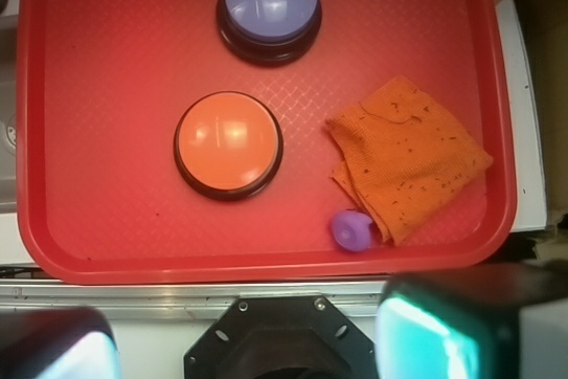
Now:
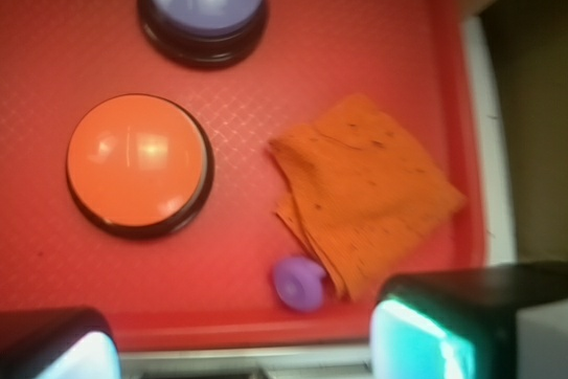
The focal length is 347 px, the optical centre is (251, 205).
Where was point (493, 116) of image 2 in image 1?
[525, 85]
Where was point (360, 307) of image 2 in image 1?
[401, 249]
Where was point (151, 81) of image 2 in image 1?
[230, 79]
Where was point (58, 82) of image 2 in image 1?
[161, 85]
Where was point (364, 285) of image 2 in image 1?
[405, 231]
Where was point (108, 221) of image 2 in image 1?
[206, 187]
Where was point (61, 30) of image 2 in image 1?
[159, 44]
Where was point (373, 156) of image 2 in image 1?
[412, 128]
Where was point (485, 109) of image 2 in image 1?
[519, 79]
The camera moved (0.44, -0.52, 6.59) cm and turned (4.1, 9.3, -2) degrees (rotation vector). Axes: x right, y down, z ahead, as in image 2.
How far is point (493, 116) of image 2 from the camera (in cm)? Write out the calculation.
Match in image 1: (525, 85)
Lens distortion: too large to triangulate
Depth ≈ 27.4 cm
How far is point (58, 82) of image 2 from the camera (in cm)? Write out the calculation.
Match in image 1: (161, 85)
Lens distortion: too large to triangulate
Depth ≈ 21.2 cm
